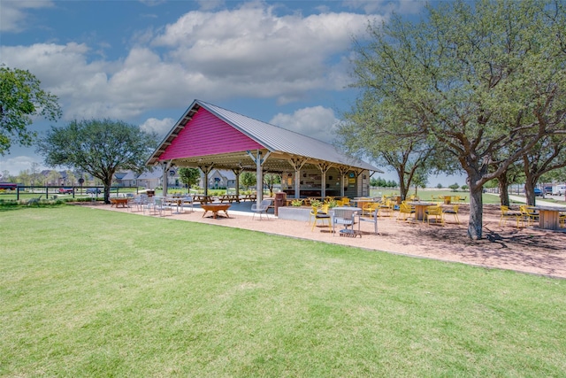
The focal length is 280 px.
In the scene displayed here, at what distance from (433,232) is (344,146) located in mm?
10132

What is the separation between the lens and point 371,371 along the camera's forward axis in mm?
2574

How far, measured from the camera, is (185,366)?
2.62 m

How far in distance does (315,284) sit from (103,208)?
64.0 ft

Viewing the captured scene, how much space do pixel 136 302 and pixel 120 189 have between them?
6611 centimetres

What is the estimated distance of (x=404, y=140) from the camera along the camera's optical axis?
947cm

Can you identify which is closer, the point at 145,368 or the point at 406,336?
the point at 145,368

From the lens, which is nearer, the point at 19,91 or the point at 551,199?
the point at 19,91

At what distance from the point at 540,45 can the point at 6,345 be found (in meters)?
11.5

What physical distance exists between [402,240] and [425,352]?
6.36 meters

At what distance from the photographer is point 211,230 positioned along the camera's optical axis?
10.2 metres

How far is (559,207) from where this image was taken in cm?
1084

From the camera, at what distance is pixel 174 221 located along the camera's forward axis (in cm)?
1267

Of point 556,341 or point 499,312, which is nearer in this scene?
point 556,341

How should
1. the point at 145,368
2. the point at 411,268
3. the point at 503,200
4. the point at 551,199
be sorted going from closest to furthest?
the point at 145,368 → the point at 411,268 → the point at 503,200 → the point at 551,199

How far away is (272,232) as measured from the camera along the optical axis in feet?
31.6

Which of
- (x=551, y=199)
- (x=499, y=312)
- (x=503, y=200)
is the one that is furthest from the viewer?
(x=551, y=199)

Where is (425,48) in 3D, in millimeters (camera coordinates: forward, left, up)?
(8578, -4377, 4310)

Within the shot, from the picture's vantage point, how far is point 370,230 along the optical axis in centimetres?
1057

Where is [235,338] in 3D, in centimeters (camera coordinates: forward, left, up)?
(309, 52, -165)

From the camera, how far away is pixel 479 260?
6457mm

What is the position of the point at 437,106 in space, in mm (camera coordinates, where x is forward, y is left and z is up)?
(7867, -4338, 2312)

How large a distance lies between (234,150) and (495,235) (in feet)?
41.5
